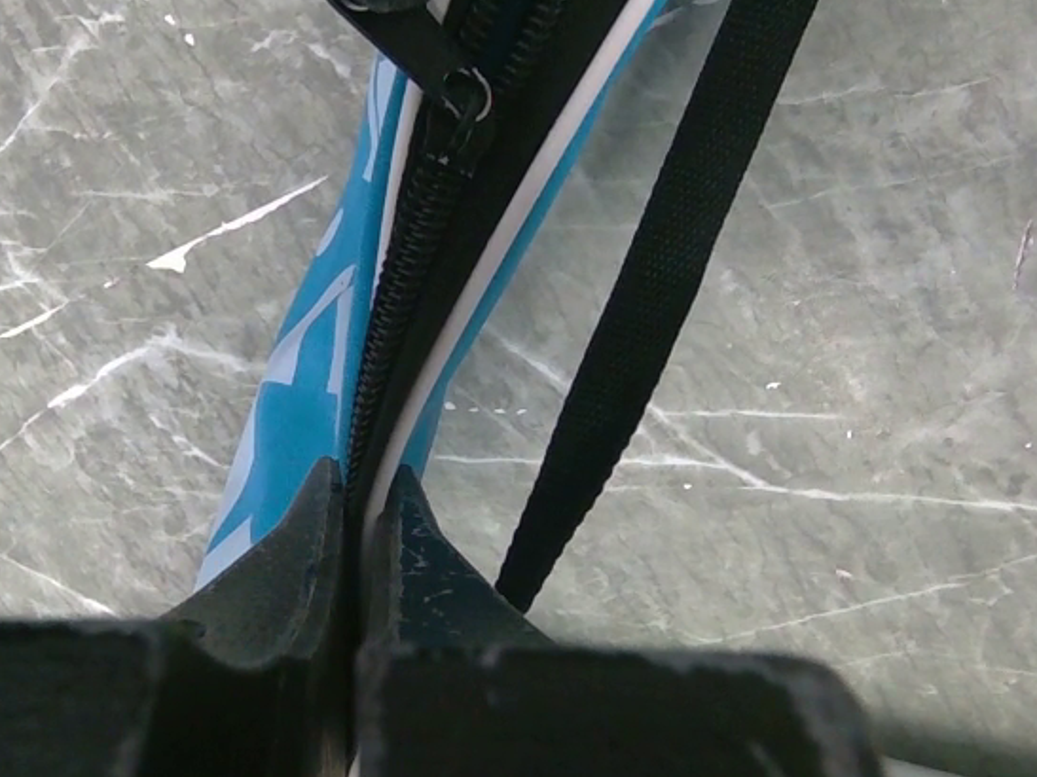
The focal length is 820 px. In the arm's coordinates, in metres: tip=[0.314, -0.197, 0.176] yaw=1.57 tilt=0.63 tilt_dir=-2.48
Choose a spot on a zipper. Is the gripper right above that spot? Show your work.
Zipper: pixel (469, 57)
Where the gripper would land: (583, 266)
Error right in the image ≈ 0.020 m (measured parallel to the ground, though from here the point appears left of the landing spot)
Error up in the image ≈ 0.073 m
Image right, in the arm's axes = (cos(yaw), sin(yaw)) = (cos(1.57), sin(1.57)) = (0.001, 1.000)
Image up, in the arm's axes = (-sin(yaw), cos(yaw)) = (-1.000, 0.001)
Move = error right × image right + error up × image up = 0.020 × (0.001, 1.000) + 0.073 × (-1.000, 0.001) = (-0.073, 0.020) m
Goal = tip + move = (0.314, -0.197) + (-0.073, 0.020) = (0.241, -0.177) m
Distance to move = √((-0.073)² + 0.020²) = 0.076 m
Lined up (within 0.02 m)? 0.076 ≥ 0.02, so no
